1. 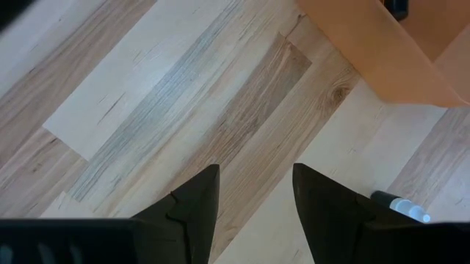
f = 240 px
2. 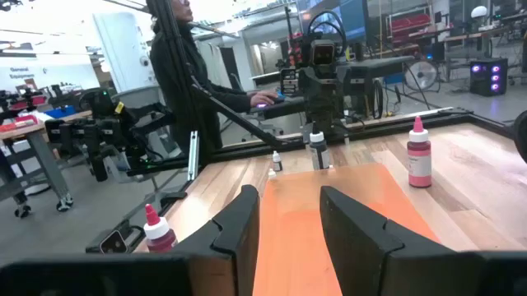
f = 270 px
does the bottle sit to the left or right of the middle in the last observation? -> Right.
